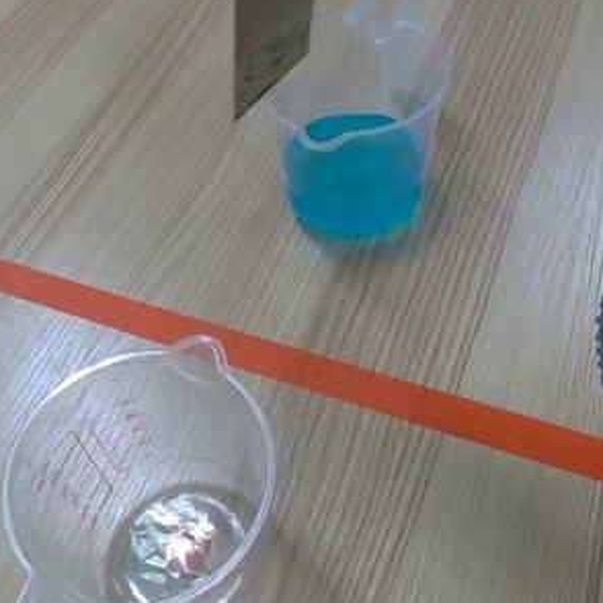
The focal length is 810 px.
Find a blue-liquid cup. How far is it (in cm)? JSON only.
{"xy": [355, 111], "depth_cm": 46.1}
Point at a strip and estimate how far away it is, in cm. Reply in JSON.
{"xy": [536, 439], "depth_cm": 34.6}
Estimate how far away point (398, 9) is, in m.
0.552
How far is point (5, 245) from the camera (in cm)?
47.1
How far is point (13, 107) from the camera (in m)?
0.554
